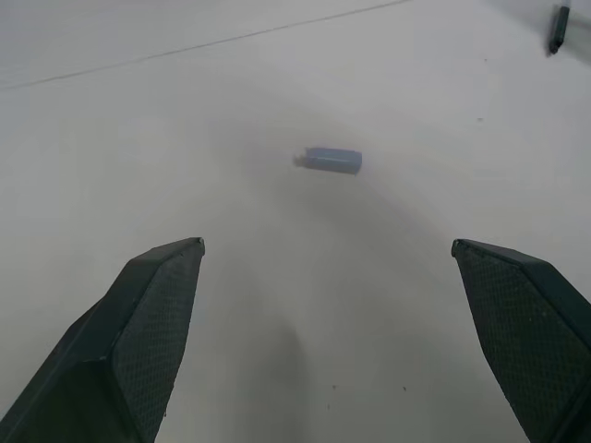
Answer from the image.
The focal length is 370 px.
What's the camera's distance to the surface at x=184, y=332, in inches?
Roughly 3.4 in

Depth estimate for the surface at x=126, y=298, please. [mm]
Roughly 64 mm

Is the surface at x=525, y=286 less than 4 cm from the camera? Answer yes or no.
No

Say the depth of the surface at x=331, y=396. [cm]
Roughly 13.3 cm

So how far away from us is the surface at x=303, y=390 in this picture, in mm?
Roughly 133 mm

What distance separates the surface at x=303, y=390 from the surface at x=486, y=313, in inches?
Roughly 3.0 in

